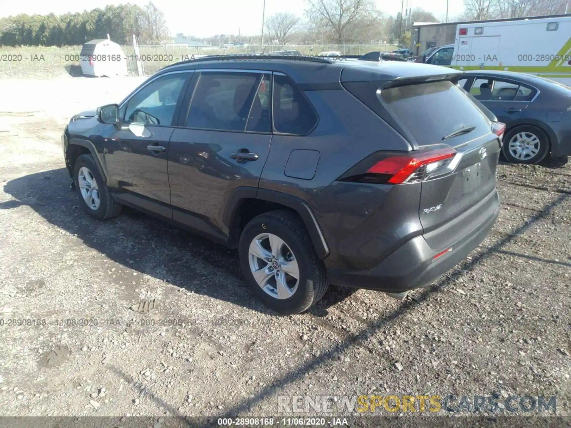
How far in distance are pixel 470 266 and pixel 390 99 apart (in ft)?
6.68

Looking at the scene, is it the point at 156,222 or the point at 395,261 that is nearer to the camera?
the point at 395,261

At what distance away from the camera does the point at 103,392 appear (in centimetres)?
270

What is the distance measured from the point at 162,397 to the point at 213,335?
2.15ft

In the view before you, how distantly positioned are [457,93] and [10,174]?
7101mm

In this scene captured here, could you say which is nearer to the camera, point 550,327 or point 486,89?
point 550,327

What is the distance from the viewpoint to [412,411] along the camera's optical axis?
99.3 inches

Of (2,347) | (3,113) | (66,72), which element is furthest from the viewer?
(66,72)

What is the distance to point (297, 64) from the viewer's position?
10.6 feet

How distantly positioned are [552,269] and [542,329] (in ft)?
3.45

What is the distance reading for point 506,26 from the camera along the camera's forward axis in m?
13.5

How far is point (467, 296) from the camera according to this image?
359cm

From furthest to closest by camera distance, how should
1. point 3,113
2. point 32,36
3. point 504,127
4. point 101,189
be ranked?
point 32,36
point 3,113
point 101,189
point 504,127

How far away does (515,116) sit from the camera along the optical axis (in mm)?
7258

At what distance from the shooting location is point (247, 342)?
3137 millimetres

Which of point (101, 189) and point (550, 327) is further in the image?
point (101, 189)

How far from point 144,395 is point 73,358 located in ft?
2.27

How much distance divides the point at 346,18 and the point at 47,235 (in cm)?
5881

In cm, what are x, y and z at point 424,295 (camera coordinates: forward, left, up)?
(364, -117, -69)

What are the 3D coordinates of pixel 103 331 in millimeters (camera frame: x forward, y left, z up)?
(3285, 1382, -893)

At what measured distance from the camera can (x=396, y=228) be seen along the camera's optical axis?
8.83 ft

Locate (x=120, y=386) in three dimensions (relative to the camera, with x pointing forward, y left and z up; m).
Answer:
(2.74, 1.04, -1.09)

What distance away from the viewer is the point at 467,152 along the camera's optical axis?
2.90 metres
